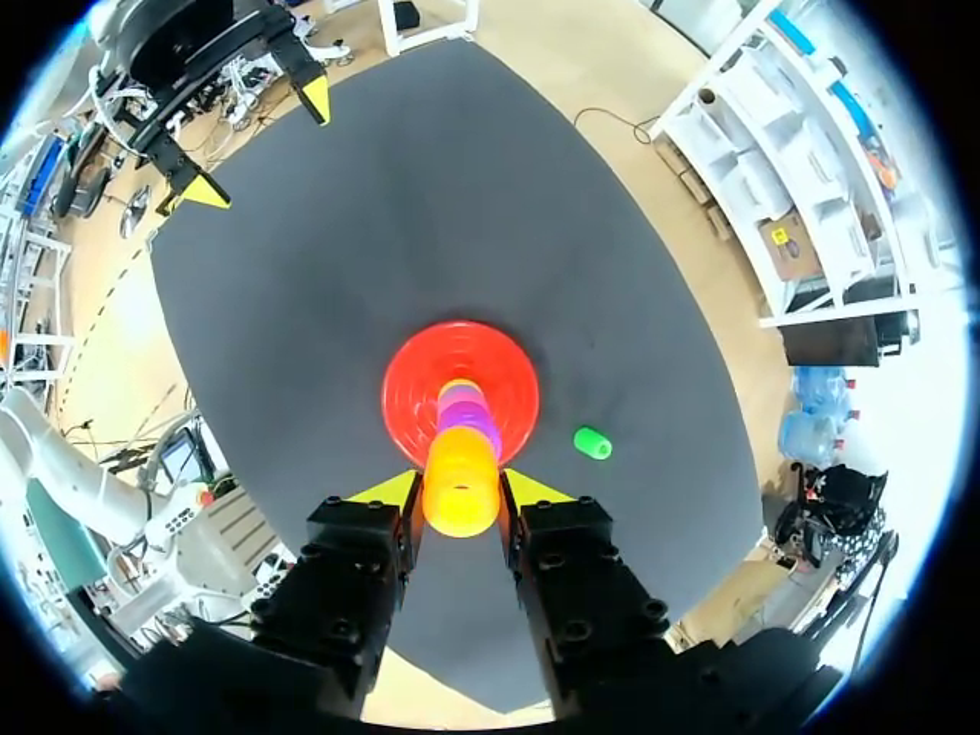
**Who's closer to the camera, the yellow plastic cylinder located at <461, 481> or the green cylinder located at <590, 443>?**
The yellow plastic cylinder sits closer.

**Looking at the picture, what's the actual width of the yellow plastic cylinder located at <461, 481>, in centimeters?**
Around 2.6 cm, I'd say.

